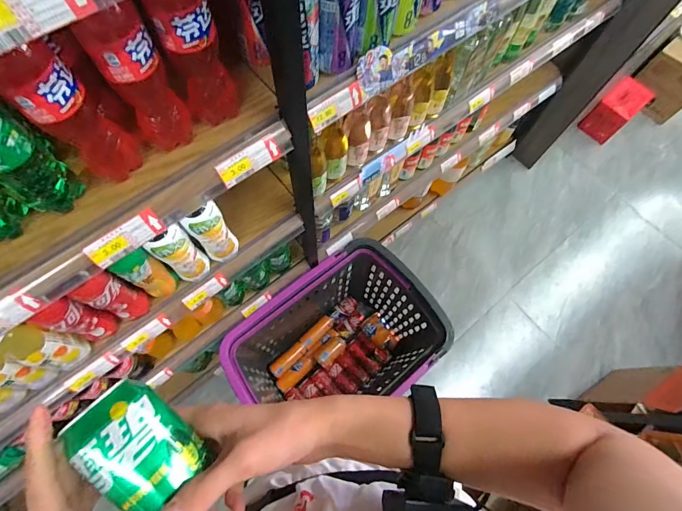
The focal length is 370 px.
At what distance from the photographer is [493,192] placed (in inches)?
70.51

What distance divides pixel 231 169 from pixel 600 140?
2139 mm

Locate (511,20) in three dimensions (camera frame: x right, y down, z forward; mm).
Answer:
(380, -525, 827)

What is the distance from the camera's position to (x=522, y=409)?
0.316 meters

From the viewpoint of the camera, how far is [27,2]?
0.241 m

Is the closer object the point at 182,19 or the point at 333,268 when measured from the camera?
the point at 182,19

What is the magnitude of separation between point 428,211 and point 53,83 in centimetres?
147.9

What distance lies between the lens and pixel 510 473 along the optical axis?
0.287 metres

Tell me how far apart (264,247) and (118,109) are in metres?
0.396

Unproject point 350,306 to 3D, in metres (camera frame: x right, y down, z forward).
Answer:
(0.036, 0.199, 1.451)

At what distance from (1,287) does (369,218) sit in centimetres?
89.0

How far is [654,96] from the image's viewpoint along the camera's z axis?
1933mm

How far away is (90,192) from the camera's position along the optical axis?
471mm

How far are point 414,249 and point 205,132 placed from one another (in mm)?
1283

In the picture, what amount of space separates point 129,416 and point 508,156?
1.957 m

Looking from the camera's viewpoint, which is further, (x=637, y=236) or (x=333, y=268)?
(x=637, y=236)

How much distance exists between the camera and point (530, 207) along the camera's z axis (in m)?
1.769

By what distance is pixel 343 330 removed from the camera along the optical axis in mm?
1417

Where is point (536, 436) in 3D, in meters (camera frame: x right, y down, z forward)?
(0.157, 0.146, 0.299)

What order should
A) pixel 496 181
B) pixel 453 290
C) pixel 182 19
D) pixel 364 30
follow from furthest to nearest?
pixel 496 181 > pixel 453 290 > pixel 364 30 > pixel 182 19

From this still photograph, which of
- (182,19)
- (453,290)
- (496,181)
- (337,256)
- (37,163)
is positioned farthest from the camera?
(496,181)

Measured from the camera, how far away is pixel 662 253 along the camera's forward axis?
1730 millimetres

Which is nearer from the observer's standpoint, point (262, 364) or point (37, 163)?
point (37, 163)
